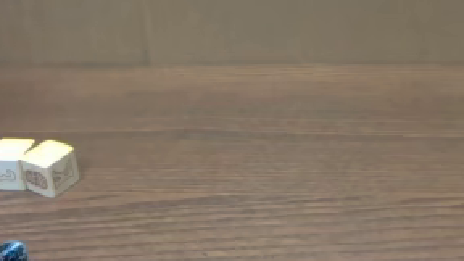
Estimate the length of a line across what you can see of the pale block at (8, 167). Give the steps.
True span ≈ 4.0 cm
Edge pixels: (8, 139), (8, 189)
Span in pixels = 189 − 139 = 50 px
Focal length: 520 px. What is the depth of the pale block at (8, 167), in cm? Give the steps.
Distance = focal length × true span ÷ span in pixels = 520 × 4.0 ÷ 50 = 41.6 cm
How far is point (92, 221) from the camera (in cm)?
38.2
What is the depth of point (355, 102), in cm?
54.2
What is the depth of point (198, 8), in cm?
60.4
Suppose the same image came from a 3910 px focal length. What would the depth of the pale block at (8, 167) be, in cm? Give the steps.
Distance = focal length × true span ÷ span in pixels = 3910 × 4.0 ÷ 50 = 312.8 cm
